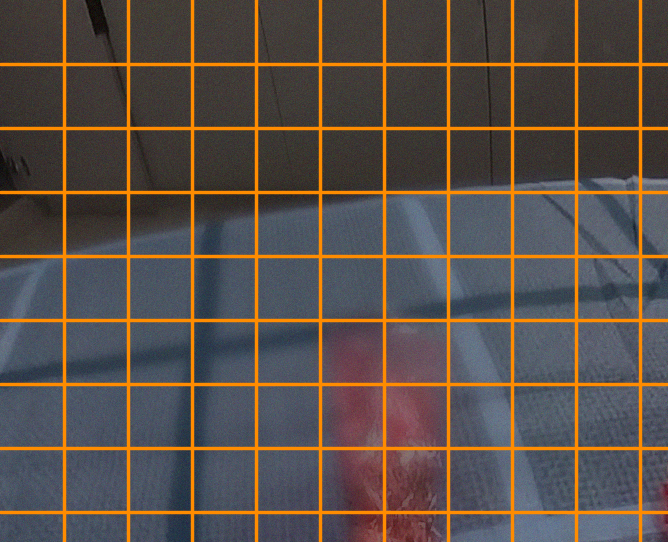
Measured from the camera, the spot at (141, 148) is 1447 mm away.
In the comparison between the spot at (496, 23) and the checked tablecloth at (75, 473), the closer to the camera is the checked tablecloth at (75, 473).
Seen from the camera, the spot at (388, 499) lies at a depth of 147 mm.
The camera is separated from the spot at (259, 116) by 1290 mm.
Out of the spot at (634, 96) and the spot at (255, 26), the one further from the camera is the spot at (255, 26).
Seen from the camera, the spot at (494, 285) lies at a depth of 258 mm.
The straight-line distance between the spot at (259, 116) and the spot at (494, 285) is 1108 mm.
